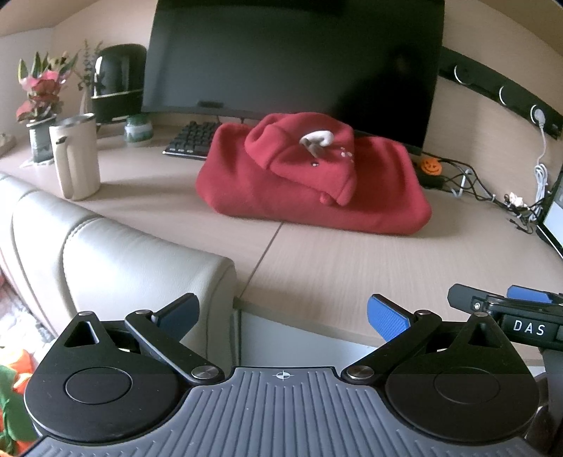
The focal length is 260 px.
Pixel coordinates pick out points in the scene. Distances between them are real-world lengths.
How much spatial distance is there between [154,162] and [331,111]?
39.3cm

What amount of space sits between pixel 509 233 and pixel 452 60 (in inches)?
17.60

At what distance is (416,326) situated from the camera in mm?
82

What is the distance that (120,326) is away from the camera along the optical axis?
80 mm

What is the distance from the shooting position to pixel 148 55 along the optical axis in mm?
475

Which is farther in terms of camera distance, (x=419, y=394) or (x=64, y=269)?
(x=64, y=269)

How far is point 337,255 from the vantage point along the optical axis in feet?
1.140

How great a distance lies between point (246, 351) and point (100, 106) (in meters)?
0.714

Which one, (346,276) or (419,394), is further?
(346,276)

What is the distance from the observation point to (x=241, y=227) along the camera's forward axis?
0.369 metres

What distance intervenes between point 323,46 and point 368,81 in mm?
119

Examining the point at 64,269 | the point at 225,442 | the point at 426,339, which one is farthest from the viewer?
the point at 64,269

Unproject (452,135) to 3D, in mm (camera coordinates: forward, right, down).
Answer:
(564, 440, -250)

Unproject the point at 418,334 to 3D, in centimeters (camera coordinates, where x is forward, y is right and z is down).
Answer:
(7.7, 4.5, 3.6)

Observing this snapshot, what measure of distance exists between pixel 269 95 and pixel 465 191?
56.8 centimetres

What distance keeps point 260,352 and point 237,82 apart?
1.695ft

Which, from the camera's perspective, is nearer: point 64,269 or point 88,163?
point 64,269

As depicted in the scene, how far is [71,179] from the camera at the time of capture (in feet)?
1.066

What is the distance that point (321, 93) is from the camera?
1.611ft

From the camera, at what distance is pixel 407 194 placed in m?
0.408

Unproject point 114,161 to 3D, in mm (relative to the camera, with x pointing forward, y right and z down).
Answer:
(495, -394, -156)

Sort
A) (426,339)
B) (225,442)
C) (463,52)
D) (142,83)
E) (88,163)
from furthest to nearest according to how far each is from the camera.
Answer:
1. (142,83)
2. (463,52)
3. (88,163)
4. (426,339)
5. (225,442)

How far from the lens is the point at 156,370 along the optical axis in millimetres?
56
